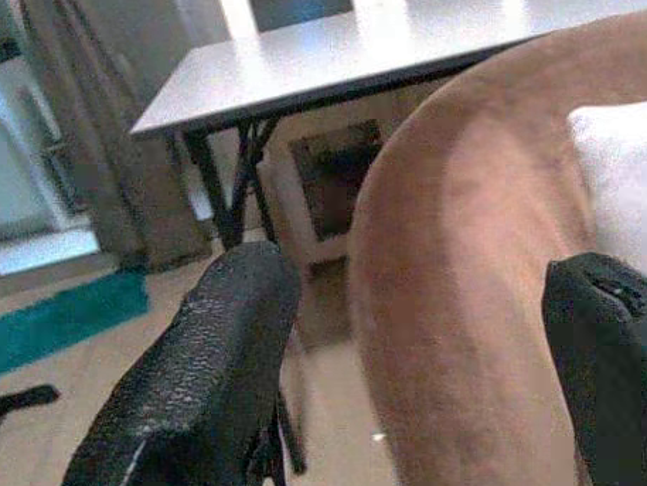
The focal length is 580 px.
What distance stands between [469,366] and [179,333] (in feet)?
1.256

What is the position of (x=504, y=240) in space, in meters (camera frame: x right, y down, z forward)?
(0.164, -0.003, 0.514)

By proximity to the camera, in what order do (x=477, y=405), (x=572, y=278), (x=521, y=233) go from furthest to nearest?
(x=521, y=233) > (x=477, y=405) > (x=572, y=278)

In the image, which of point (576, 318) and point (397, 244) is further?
point (397, 244)

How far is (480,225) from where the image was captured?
0.504m

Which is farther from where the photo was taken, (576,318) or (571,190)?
(571,190)

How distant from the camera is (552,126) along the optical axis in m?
0.593

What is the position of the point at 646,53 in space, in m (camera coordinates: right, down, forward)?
(0.366, -0.216, 0.624)

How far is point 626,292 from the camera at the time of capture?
7.7cm

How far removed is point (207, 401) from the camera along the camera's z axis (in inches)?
2.56

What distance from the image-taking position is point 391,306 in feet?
1.516

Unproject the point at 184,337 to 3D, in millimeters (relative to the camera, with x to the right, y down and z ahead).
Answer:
(-16, 11, 70)

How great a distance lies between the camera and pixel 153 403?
0.063 metres

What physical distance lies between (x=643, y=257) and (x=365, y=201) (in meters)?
0.269

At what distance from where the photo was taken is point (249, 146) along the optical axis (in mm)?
979

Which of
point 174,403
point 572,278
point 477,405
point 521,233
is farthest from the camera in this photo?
point 521,233

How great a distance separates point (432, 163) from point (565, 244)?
162 mm

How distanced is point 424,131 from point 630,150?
0.205m

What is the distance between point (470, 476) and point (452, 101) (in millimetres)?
386

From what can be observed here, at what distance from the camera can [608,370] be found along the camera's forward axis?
74 mm

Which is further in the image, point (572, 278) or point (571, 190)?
point (571, 190)

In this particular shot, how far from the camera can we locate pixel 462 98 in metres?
0.616
